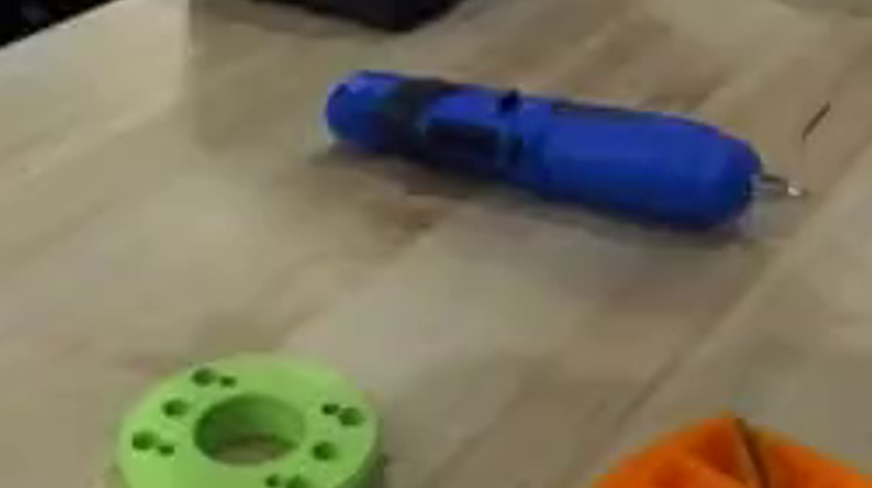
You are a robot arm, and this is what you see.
Q: Which is the more faraway one, the blue screwdriver or the lime-green disc?
a) the lime-green disc
b) the blue screwdriver
A: b)
Q: I'm curious how wide the blue screwdriver is.
a) 0.022 meters
b) 0.043 meters
A: b)
Q: Please estimate how far the lime-green disc at pixel column 249, row 437 lies from the blue screwdriver at pixel column 643, row 165.
a) 0.320 meters
b) 0.220 meters
A: b)
Q: Roughly how long would you say the blue screwdriver is?
a) 0.678 meters
b) 0.225 meters
c) 1.177 meters
d) 0.391 meters
A: b)
